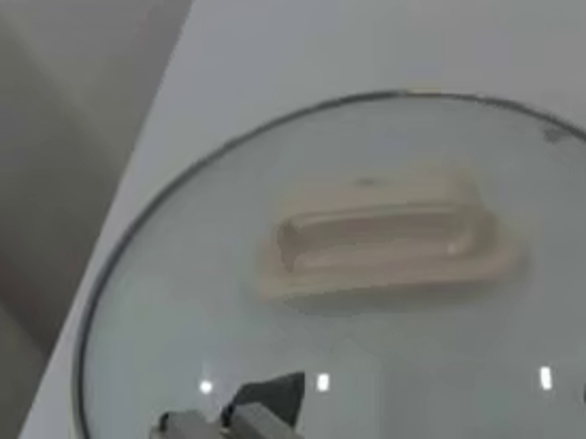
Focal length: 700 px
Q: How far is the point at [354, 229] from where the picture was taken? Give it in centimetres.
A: 28.5 centimetres
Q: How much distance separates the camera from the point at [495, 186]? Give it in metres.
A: 0.344 metres
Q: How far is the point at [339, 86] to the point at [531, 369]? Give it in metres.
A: 0.227 metres
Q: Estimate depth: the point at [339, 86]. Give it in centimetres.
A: 43.9 centimetres
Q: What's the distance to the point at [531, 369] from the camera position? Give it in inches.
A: 10.9 inches
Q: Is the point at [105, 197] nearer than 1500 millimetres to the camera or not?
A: yep
